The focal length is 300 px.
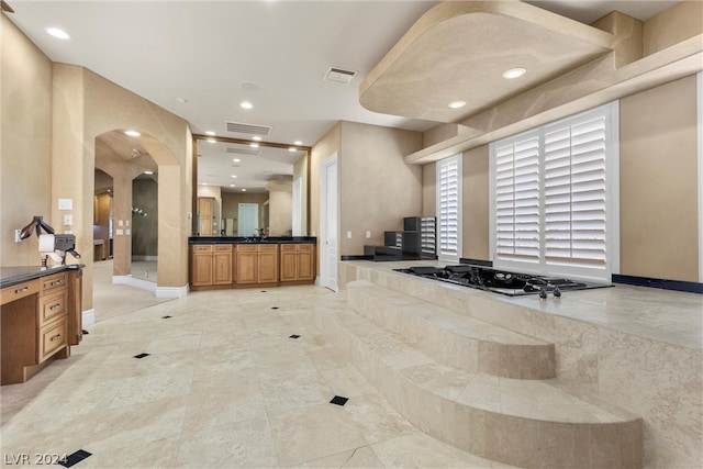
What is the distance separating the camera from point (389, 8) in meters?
2.56

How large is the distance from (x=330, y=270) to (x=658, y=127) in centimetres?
485

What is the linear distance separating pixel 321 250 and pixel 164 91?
3.67 metres

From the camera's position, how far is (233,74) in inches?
146

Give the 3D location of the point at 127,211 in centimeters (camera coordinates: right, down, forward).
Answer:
(-529, -55, 716)

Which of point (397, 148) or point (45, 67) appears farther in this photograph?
point (397, 148)

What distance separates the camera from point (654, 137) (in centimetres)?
251

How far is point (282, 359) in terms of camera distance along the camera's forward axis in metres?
2.78

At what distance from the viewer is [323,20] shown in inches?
108

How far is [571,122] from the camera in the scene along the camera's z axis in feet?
10.0

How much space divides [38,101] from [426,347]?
4.65m

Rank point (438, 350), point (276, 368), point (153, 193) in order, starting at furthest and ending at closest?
point (153, 193), point (276, 368), point (438, 350)

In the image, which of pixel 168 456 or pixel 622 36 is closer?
pixel 168 456

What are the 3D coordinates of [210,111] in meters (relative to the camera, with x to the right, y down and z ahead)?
(-2.28, -1.98, 4.88)

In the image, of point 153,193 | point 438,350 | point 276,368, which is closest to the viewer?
point 438,350

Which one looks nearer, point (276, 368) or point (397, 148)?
point (276, 368)

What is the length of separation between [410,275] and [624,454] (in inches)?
90.5

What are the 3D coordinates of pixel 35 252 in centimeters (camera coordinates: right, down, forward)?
(-339, 19, 325)

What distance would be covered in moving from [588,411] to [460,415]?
614mm

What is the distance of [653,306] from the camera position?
2.00 metres

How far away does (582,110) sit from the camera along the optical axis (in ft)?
9.65

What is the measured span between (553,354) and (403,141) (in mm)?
4413

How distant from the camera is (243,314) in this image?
14.1ft
